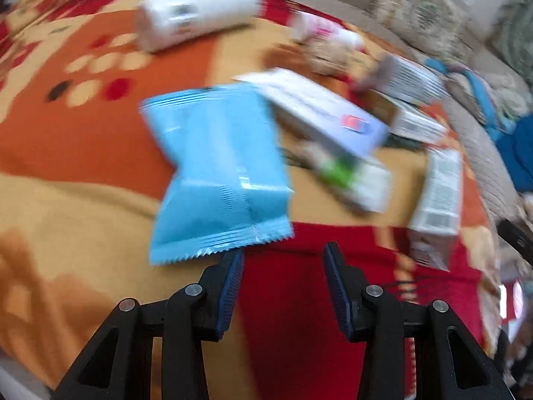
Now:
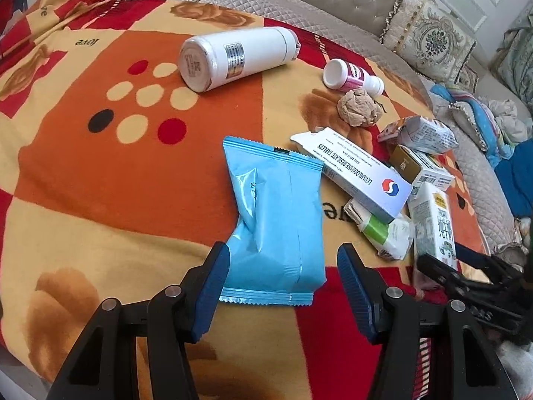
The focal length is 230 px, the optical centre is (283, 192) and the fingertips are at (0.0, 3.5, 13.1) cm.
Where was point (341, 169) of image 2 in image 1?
[297, 106]
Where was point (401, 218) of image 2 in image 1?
[376, 166]
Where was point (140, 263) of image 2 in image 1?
[67, 214]
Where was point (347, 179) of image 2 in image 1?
[304, 118]
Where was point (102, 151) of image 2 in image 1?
[53, 116]
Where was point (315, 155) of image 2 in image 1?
[263, 93]
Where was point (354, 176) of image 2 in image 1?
[312, 113]
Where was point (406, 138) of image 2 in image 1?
[384, 85]
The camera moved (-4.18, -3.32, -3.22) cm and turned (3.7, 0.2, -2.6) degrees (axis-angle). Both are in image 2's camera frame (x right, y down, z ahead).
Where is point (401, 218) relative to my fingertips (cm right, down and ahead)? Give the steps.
In image 1: (376, 166)
Lens distortion: too large to triangulate
Depth ≈ 21.1 cm
Right of the camera ≈ 12.0 cm
Down from the camera ≈ 2.7 cm
From the fingertips = (right, down, depth) - fingertips = (12.0, 2.7, 21.1) - (0.0, 3.5, 13.1) = (12.0, -0.8, 8.0) cm
Between the fingers? no
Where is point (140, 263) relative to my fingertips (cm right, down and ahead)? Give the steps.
In image 1: (67, 214)
Lens distortion: too large to triangulate
Depth ≈ 12.7 cm
Right of the camera ≈ -9.5 cm
Down from the camera ≈ 4.8 cm
From the fingertips = (right, down, depth) - fingertips = (-9.5, 4.8, 12.7) - (0.0, 3.5, 13.1) = (-9.5, 1.3, -0.4) cm
Between the fingers? no
